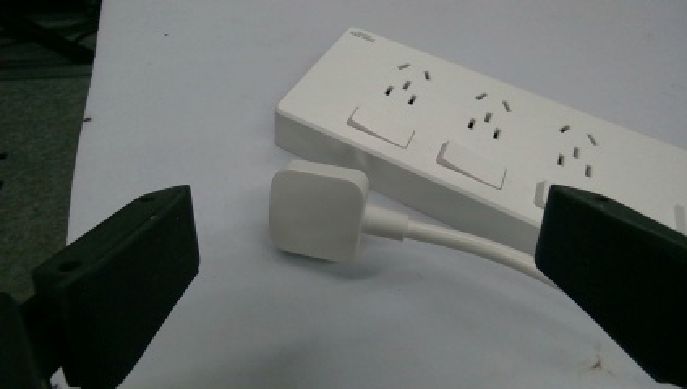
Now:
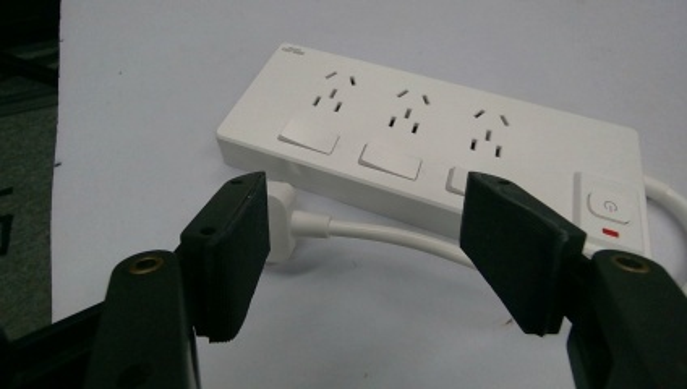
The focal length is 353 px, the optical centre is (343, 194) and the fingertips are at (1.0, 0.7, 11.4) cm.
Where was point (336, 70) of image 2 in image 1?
[409, 62]
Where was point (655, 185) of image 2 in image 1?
out of view
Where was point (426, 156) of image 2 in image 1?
[511, 165]
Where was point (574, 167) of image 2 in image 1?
[674, 199]
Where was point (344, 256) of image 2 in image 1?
[410, 264]
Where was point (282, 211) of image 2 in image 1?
[359, 201]
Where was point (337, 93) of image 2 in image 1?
[411, 85]
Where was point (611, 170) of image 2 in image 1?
out of view
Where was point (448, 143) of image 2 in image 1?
[533, 154]
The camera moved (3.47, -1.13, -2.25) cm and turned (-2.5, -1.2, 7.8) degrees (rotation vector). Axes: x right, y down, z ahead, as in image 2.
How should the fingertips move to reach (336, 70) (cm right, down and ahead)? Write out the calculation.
In image 1: (409, 62)
Lens distortion: small
With the camera's turn undone = (409, 62) rotated by (2.5, 1.2, -7.8) degrees = (398, 35)
Disparity in x = 398 - 336 = 62 px
Pixels from centre = 398 - 343 = 55 px
Depth = (focal length * move right - pixels from centre * move ahead) / disparity = (353 * 3.47 - 55 * (-2.25)) / 62 = (1224.91 - (-123.75)) / 62 = 1348.66 / 62 = 21.8 cm
Right of the camera = (x - centre x) * depth / focal length = (336 - 343) * 21.8 / 353 = -0.4 cm
Down from the camera = (y - centre y) * depth / focal length = (70 - 194) * 21.8 / 353 = -7.7 cm
Offset = (right, down, depth) - fingertips = (-0.4, -7.7, 21.8) - (1.0, 0.7, 11.4) = (-1.4, -8.4, 10.4) cm
If I closed now, would that point be between the fingertips? no
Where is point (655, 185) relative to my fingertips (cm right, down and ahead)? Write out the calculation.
In image 1: out of view, so can't triangulate
Depth by eye ≈ 18.7 cm
Right of the camera ≈ 16.7 cm
Down from the camera ≈ -0.5 cm
Offset = (right, down, depth) - fingertips = (16.7, -0.5, 18.7) - (1.0, 0.7, 11.4) = (15.7, -1.2, 7.3) cm
If I closed now, would that point be between the fingertips? no
